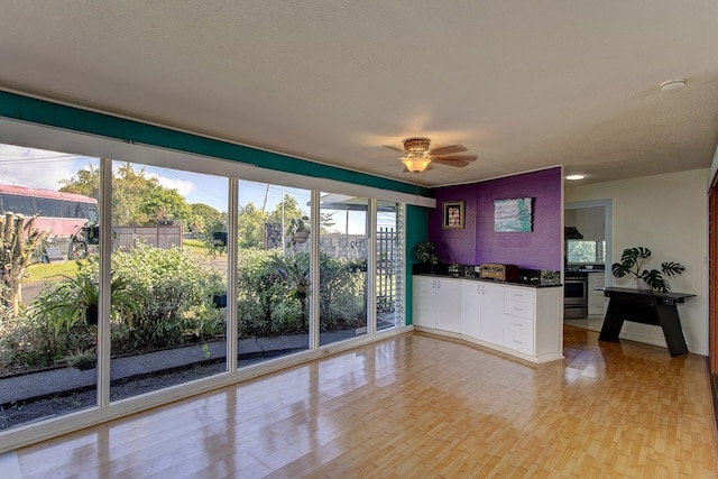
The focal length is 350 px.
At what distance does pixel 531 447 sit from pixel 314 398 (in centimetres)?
177

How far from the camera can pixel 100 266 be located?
2775 mm

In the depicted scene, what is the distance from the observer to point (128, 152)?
9.04 feet

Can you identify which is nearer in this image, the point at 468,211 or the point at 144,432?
the point at 144,432

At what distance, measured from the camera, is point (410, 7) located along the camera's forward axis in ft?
4.65

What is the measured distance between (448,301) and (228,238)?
3.34m

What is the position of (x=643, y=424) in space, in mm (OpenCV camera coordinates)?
(2240, 1458, 2740)

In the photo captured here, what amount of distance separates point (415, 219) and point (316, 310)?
2.40 meters

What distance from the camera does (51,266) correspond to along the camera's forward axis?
8.67 feet

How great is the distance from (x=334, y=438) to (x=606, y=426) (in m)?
2.11

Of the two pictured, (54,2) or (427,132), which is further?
(427,132)

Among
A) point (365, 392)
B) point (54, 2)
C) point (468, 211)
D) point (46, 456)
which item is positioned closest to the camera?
point (54, 2)

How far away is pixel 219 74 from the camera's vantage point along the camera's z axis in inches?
80.0

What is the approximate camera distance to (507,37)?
5.31 feet

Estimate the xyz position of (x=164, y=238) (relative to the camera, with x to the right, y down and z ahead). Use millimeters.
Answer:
(-1780, -10, 3182)

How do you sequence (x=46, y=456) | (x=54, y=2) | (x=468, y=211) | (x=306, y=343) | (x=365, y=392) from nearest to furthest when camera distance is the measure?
1. (x=54, y=2)
2. (x=46, y=456)
3. (x=365, y=392)
4. (x=306, y=343)
5. (x=468, y=211)

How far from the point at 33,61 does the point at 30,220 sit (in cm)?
122

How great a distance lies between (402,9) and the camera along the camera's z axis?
1.43 m

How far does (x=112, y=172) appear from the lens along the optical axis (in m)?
2.84

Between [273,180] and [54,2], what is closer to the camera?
[54,2]

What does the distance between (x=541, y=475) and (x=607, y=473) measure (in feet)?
1.36

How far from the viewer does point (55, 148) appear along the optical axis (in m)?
2.45

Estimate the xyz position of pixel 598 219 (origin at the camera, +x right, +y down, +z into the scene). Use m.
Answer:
(4.94, -0.42, 7.17)
